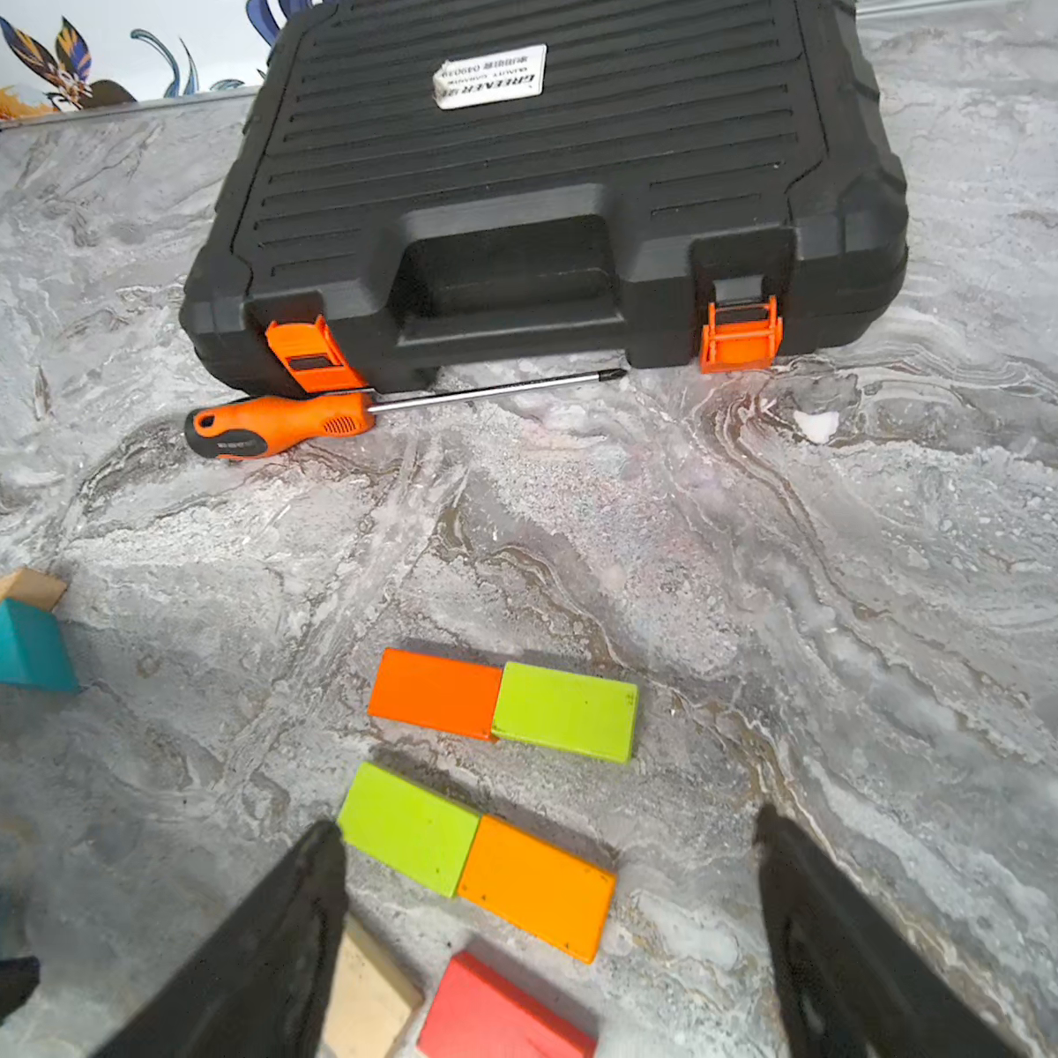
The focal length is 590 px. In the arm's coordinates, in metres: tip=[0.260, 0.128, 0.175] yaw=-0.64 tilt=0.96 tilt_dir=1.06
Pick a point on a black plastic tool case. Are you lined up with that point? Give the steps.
Black plastic tool case: pixel (543, 183)
Where the gripper would land if lowered vertically: (632, 852)
Error right in the picture: about -0.022 m
Error up in the picture: about 0.275 m
Picture right, in the arm's axes = (cos(yaw), sin(yaw)) = (cos(-0.64), sin(-0.64)) = (0.802, -0.597)
Picture up, in the arm's axes = (-sin(yaw), cos(yaw)) = (0.597, 0.802)
Move = error right * picture right + error up * picture up = -0.022 * (0.802, -0.597) + 0.275 * (0.597, 0.802) = (0.147, 0.234) m
Goal = tip + move = (0.260, 0.128) + (0.147, 0.234) = (0.407, 0.362) m
Distance to move = sqrt(0.147^2 + 0.234^2) = 0.276 m
Lined up (within 0.02 m)? 0.276 >= 0.02, so no
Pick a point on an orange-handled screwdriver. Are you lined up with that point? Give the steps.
Orange-handled screwdriver: pixel (286, 426)
Where the gripper would land if lowered vertically: (632, 852)
Error right in the picture: about -0.183 m
Error up in the picture: about 0.200 m
Picture right, in the arm's axes = (cos(yaw), sin(yaw)) = (cos(-0.64), sin(-0.64)) = (0.802, -0.597)
Picture up, in the arm's axes = (-sin(yaw), cos(yaw)) = (0.597, 0.802)
Move = error right * picture right + error up * picture up = -0.183 * (0.802, -0.597) + 0.200 * (0.597, 0.802) = (-0.027, 0.270) m
Goal = tip + move = (0.260, 0.128) + (-0.027, 0.270) = (0.233, 0.398) m
Distance to move = sqrt((-0.027)^2 + 0.270^2) = 0.271 m
Lined up (within 0.02 m)? 0.271 >= 0.02, so no
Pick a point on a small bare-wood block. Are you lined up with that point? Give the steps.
Small bare-wood block: pixel (0, 594)
Where the gripper would land if lowered vertically: (632, 852)
Error right in the picture: about -0.338 m
Error up in the picture: about 0.115 m
Picture right, in the arm's axes = (cos(yaw), sin(yaw)) = (cos(-0.64), sin(-0.64)) = (0.802, -0.597)
Picture up, in the arm's axes = (-sin(yaw), cos(yaw)) = (0.597, 0.802)
Move = error right * picture right + error up * picture up = -0.338 * (0.802, -0.597) + 0.115 * (0.597, 0.802) = (-0.202, 0.294) m
Goal = tip + move = (0.260, 0.128) + (-0.202, 0.294) = (0.058, 0.422) m
Distance to move = sqrt((-0.202)^2 + 0.294^2) = 0.357 m
Lined up (within 0.02 m)? 0.357 >= 0.02, so no
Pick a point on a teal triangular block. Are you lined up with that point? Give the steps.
Teal triangular block: pixel (24, 651)
Where the gripper would land if lowered vertically: (632, 852)
Error right in the picture: about -0.313 m
Error up in the picture: about 0.085 m
Picture right, in the arm's axes = (cos(yaw), sin(yaw)) = (cos(-0.64), sin(-0.64)) = (0.802, -0.597)
Picture up, in the arm's axes = (-sin(yaw), cos(yaw)) = (0.597, 0.802)
Move = error right * picture right + error up * picture up = -0.313 * (0.802, -0.597) + 0.085 * (0.597, 0.802) = (-0.200, 0.255) m
Goal = tip + move = (0.260, 0.128) + (-0.200, 0.255) = (0.060, 0.383) m
Distance to move = sqrt((-0.200)^2 + 0.255^2) = 0.324 m
Lined up (within 0.02 m)? 0.324 >= 0.02, so no
